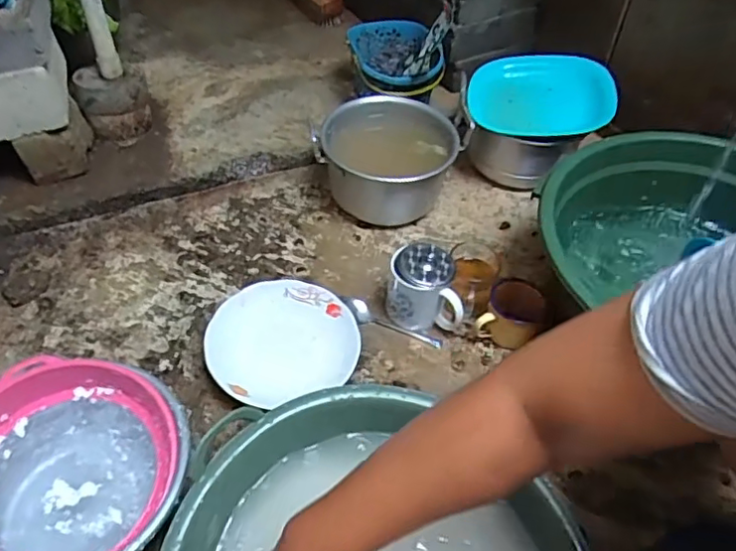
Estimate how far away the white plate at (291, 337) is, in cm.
77.1
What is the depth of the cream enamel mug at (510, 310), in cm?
79.0
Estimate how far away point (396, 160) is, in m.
0.89
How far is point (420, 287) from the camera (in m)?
0.77
